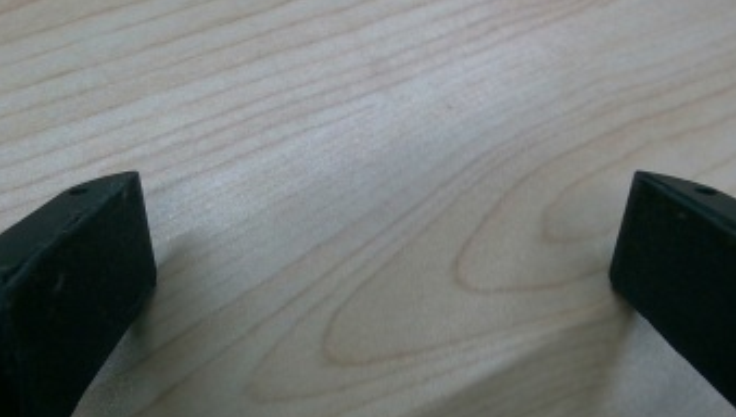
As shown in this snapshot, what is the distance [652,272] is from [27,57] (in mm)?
148

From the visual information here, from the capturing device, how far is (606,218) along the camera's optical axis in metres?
0.11

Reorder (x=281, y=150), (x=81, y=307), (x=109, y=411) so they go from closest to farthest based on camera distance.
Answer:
(x=81, y=307), (x=109, y=411), (x=281, y=150)

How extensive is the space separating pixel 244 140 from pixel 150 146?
2.2 centimetres

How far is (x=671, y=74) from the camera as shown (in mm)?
118

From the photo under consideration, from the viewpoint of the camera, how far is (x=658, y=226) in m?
0.08

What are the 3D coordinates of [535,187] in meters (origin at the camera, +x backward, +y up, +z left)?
(-0.108, 0.005, -0.038)

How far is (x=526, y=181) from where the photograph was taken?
10.8 cm

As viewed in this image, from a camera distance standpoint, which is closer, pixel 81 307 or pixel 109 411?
pixel 81 307

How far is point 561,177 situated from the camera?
0.358ft

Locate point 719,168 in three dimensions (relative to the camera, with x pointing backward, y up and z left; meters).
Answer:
(-0.111, 0.009, -0.081)

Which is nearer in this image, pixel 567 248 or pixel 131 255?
pixel 131 255

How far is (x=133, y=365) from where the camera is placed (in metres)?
0.09

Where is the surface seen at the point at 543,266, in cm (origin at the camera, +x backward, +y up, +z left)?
(-10.2, -1.2, -3.7)

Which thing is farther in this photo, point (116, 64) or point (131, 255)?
point (116, 64)

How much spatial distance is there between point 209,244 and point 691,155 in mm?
112

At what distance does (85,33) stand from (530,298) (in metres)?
0.13

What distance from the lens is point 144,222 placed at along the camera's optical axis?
81 mm

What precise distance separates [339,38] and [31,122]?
3.07 inches

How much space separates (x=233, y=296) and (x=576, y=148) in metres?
0.08

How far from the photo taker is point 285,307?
0.10 meters

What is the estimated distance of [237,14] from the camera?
12.3cm

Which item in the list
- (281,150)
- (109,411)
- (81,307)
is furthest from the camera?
(281,150)
